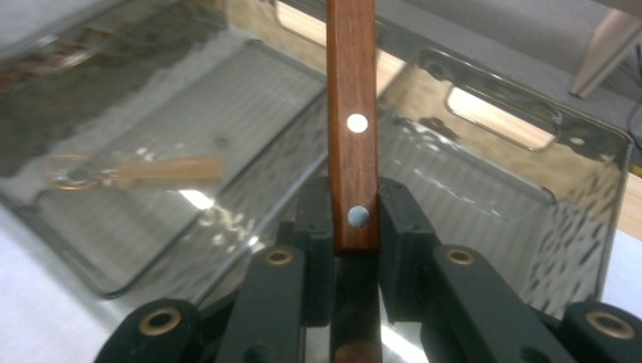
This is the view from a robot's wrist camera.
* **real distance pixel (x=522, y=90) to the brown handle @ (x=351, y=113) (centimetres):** 21.1
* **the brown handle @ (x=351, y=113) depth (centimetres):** 8.2
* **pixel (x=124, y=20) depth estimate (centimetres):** 26.6
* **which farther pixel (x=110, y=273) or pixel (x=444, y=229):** pixel (x=444, y=229)
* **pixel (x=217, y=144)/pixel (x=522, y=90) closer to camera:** pixel (x=522, y=90)
